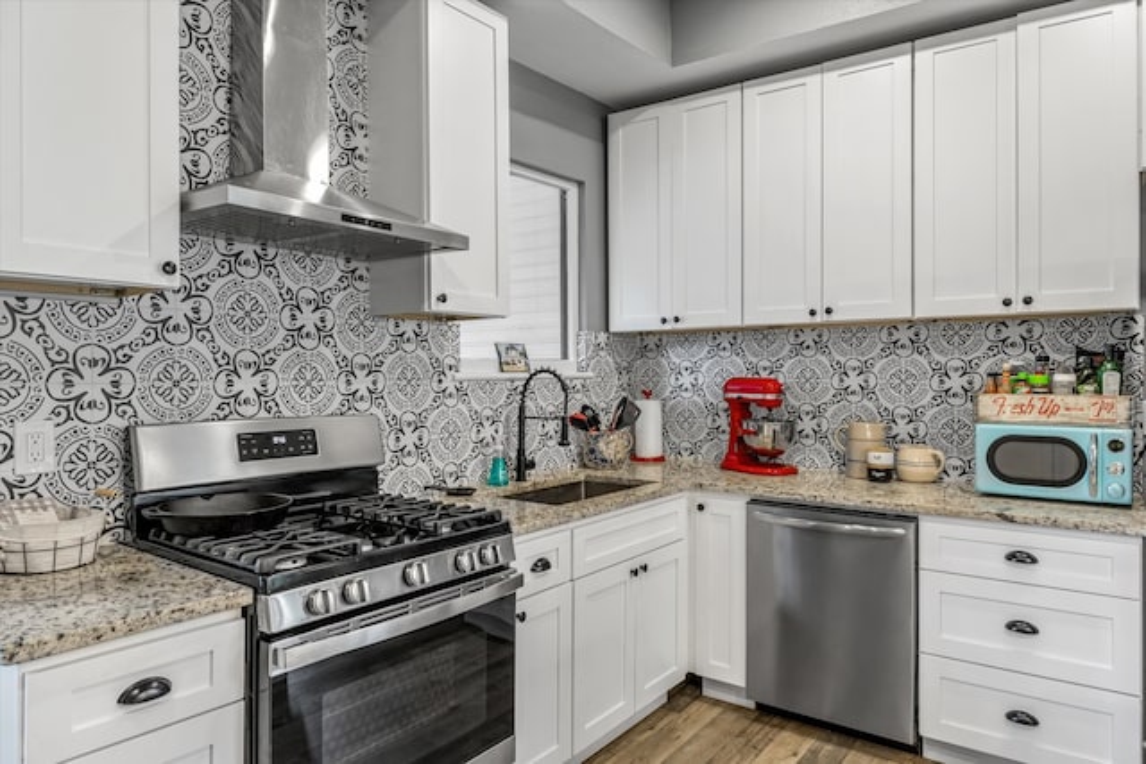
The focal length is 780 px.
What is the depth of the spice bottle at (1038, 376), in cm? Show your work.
Edge pixels: (1039, 355), (1039, 393)
Real size: about 13.6 cm
Size in the image = 393 - 355 = 38 px
Depth = focal length * real size / size in the image = 780 * 13.6 / 38 = 279.2 cm
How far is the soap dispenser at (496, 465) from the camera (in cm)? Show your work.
Edge pixels: (498, 443), (497, 487)
Real size: about 16.3 cm
Size in the image = sqrt((498 - 497)^2 + (487 - 443)^2) = 44 px
Depth = focal length * real size / size in the image = 780 * 16.3 / 44 = 289.0 cm
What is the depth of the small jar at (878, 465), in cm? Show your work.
Edge pixels: (880, 448), (880, 482)
Real size: about 13.4 cm
Size in the image = 482 - 448 = 34 px
Depth = focal length * real size / size in the image = 780 * 13.4 / 34 = 307.4 cm
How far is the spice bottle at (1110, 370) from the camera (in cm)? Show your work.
Edge pixels: (1111, 344), (1110, 395)
Real size: about 17.4 cm
Size in the image = sqrt((1111 - 1110)^2 + (395 - 344)^2) = 51 px
Depth = focal length * real size / size in the image = 780 * 17.4 / 51 = 266.1 cm
